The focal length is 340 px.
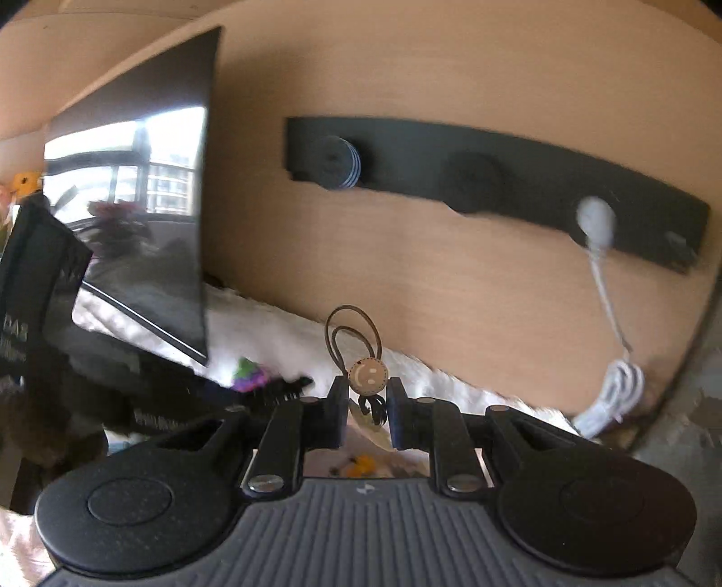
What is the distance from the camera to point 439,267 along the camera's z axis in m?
0.390

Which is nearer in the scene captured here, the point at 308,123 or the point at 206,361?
the point at 308,123

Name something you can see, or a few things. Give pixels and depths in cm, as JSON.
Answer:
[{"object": "round smiley-face button", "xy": [368, 375], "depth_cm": 12.7}, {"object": "wooden wall", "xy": [451, 280], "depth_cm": 38.9}, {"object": "dark screen", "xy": [149, 203], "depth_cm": 38.7}]

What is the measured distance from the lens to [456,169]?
1.025 ft

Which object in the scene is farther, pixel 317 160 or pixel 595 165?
pixel 317 160

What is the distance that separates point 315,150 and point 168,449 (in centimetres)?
38.8

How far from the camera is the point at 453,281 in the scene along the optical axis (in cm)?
38.9

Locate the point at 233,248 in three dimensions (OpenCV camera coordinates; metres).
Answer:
(-0.221, -0.103, 0.513)

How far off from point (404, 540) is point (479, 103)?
358 mm

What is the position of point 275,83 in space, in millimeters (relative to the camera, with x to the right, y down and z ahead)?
(-125, -305, 365)

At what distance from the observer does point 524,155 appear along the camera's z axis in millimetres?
276

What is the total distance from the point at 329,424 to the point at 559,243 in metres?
0.321

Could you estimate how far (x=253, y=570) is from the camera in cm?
3.6

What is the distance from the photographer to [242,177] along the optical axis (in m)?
0.454

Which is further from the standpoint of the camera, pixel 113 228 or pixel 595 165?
pixel 113 228

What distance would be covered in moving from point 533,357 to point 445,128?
28.3cm

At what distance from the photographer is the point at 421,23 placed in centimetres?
26.2

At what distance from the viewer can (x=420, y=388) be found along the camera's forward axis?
0.422 meters
